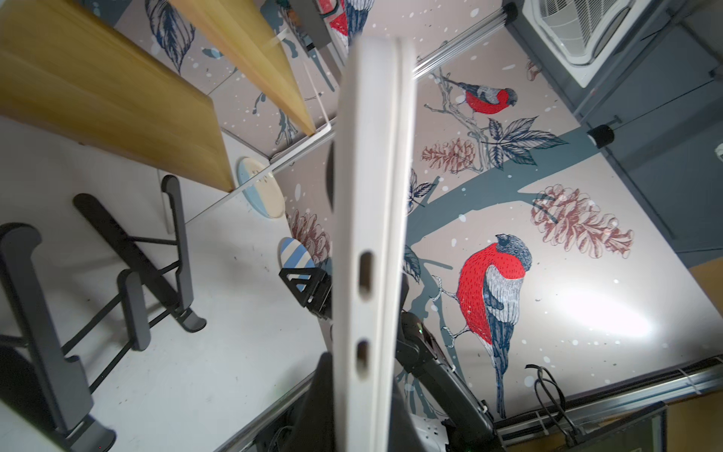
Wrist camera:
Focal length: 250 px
How far from the camera would you say point (x=199, y=312) is?
A) 18.2 in B) 28.5 in
A)
Of point (x=67, y=363) and point (x=496, y=233), is the latter farther from the camera?
A) No B) Yes
B)
Kindly provide the distance between point (x=130, y=201) and point (x=261, y=129).
A) 21.3 in B) 9.8 in
A)
Point (x=525, y=166) and point (x=130, y=201): which of them is farther from the lens?
A) point (x=525, y=166) B) point (x=130, y=201)
A)
How much extra distance from the camera does point (x=261, y=129) have compared with point (x=452, y=414)?
A) 18.0 in B) 59.2 in C) 32.6 in
A)
What's the straight distance from point (x=452, y=414) over to point (x=199, y=312)?
A) 9.1 in B) 19.1 in
B)
